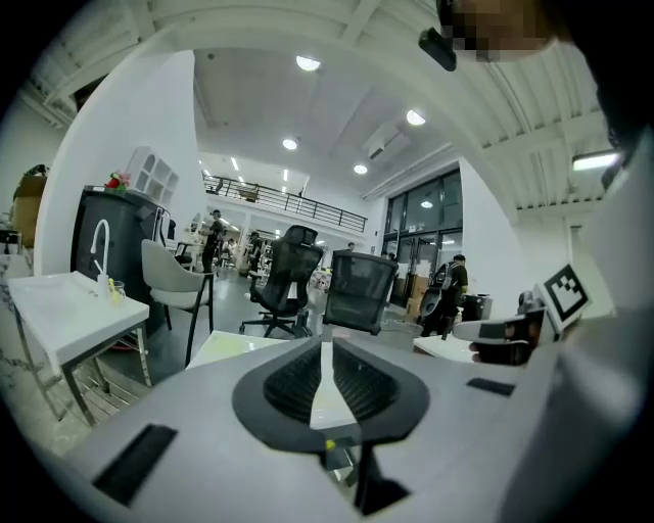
viewer distance to the spot at <243, 247>: 522cm
distance from camera to the spot at <392, 180>: 530cm
depth at the spot at <450, 163>: 324cm
the spot at <231, 141> camera range: 468cm
the spot at <440, 257> range from camera: 381cm
more distant of the spot at <321, 190> / the spot at <292, 246>: The spot at <321, 190>
the spot at <440, 257> distance from the spot at <321, 190>: 541cm
